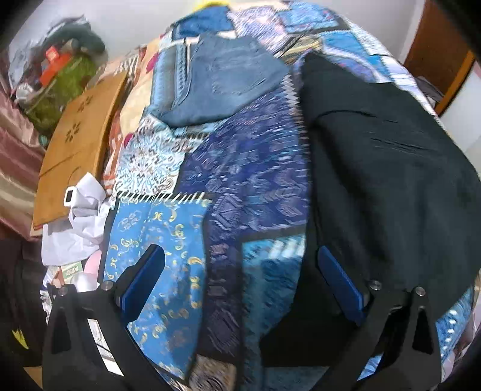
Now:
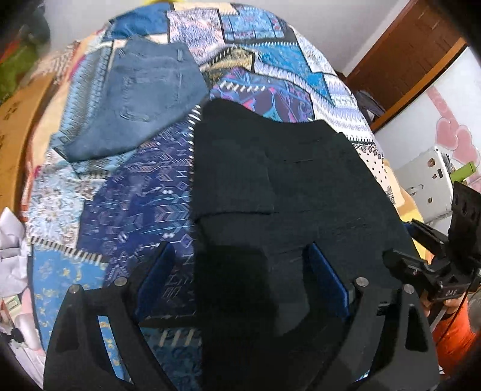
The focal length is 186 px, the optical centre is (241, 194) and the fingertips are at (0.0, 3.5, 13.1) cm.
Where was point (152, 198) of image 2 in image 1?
[264, 137]
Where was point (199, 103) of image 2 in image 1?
[288, 74]
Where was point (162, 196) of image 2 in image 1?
[273, 134]
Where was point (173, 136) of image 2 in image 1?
[270, 98]
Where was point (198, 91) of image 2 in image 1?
[281, 70]
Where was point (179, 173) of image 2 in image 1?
[286, 118]
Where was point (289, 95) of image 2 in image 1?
[356, 70]
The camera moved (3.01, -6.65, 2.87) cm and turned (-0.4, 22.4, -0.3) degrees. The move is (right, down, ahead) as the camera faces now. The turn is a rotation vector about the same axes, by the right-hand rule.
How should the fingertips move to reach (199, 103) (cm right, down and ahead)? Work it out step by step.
Match in image 1: (288, 74)
Lens distortion: too large to triangulate
Estimated depth ≈ 21.2 cm
Right of the camera ≈ -5.3 cm
Down from the camera ≈ -11.5 cm
From the fingertips = (right, down, depth) - fingertips = (-5.3, -11.5, 21.2) - (0.0, 3.5, 13.1) = (-5.3, -15.0, 8.1) cm
Is that point where the fingertips would close? no
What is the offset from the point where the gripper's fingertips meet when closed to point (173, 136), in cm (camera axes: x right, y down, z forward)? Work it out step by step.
Match in image 1: (270, 98)
Lens distortion: too large to triangulate
Estimated depth ≈ 19.9 cm
Right of the camera ≈ -8.0 cm
Down from the camera ≈ -6.8 cm
From the fingertips = (right, down, depth) - fingertips = (-8.0, -6.8, 19.9) - (0.0, 3.5, 13.1) = (-8.0, -10.3, 6.8) cm
Is that point where the fingertips would close? no
